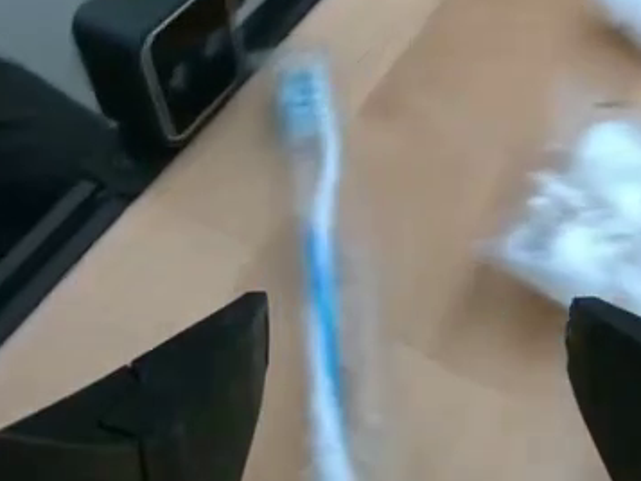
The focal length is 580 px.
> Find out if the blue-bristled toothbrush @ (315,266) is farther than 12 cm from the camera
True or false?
true
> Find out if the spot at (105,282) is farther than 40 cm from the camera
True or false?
false
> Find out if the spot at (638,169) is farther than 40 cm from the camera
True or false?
false
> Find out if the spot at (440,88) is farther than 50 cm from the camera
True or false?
false
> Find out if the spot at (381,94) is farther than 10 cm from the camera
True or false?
true
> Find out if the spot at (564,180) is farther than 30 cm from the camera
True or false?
false
